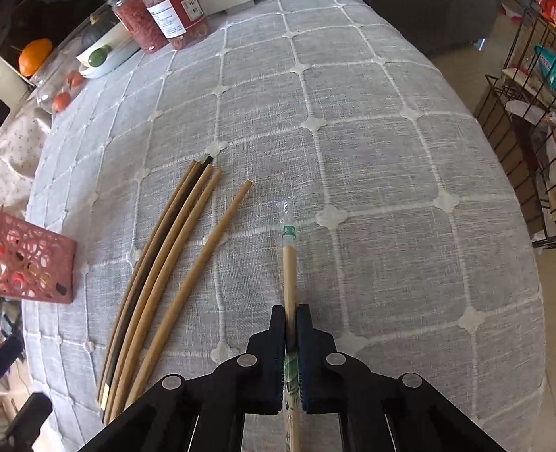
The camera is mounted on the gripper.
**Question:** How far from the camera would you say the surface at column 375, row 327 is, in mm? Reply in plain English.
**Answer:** In camera coordinates, the surface at column 375, row 327 has a depth of 111 mm.

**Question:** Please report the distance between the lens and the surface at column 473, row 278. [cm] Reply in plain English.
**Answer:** Seen from the camera, the surface at column 473, row 278 lies at a depth of 10.3 cm.

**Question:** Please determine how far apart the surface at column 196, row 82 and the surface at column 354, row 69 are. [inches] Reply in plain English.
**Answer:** The 3D distance between the surface at column 196, row 82 and the surface at column 354, row 69 comes to 5.9 in.

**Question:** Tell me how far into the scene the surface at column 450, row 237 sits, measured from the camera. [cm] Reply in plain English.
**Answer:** Along the camera's viewing axis, the surface at column 450, row 237 is 11.4 cm out.

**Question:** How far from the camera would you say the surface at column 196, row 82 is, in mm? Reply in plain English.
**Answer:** The range from the camera to the surface at column 196, row 82 is 206 mm.

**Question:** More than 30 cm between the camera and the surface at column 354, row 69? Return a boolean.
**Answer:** false

